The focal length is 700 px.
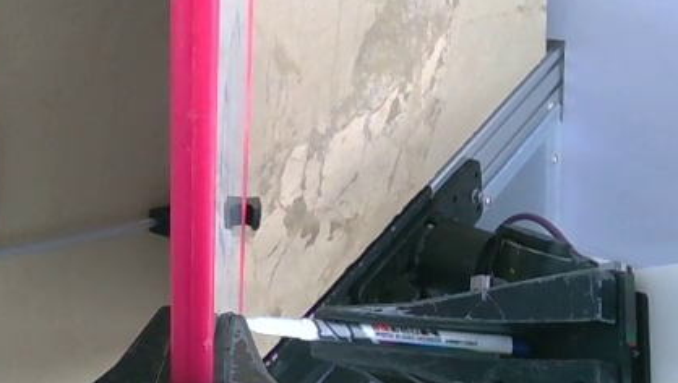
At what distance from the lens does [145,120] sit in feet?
1.169

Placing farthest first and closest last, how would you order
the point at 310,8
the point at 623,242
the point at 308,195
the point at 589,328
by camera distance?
1. the point at 623,242
2. the point at 308,195
3. the point at 310,8
4. the point at 589,328

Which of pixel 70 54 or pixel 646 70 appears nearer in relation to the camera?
pixel 70 54

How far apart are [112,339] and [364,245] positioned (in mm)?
249

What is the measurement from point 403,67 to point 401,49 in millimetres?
15

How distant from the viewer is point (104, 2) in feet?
1.043

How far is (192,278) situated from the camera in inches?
3.73

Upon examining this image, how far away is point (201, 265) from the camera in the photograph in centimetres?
9.5

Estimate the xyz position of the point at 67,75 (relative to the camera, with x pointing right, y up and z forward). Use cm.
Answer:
(-12.7, 5.4, 31.1)

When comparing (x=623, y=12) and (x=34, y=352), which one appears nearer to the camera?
(x=34, y=352)

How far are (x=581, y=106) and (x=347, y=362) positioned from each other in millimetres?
594

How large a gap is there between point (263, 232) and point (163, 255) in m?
0.089

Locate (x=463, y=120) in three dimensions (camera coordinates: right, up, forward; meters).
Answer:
(0.110, 0.064, 0.661)

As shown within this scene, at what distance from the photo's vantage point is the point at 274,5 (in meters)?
0.417

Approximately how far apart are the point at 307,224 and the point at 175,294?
40.7 cm

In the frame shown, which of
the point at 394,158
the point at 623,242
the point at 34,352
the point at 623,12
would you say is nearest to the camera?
the point at 34,352

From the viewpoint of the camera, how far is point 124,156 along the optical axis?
0.350 m

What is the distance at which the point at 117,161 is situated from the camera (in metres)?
0.348

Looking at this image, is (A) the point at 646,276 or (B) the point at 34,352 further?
(B) the point at 34,352

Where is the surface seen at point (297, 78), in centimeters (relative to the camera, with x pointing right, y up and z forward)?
(-2.8, 7.2, 45.1)

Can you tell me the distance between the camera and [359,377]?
2.005ft

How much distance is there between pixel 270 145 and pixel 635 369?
9.64 inches

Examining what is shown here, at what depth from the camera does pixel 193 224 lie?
9.2cm
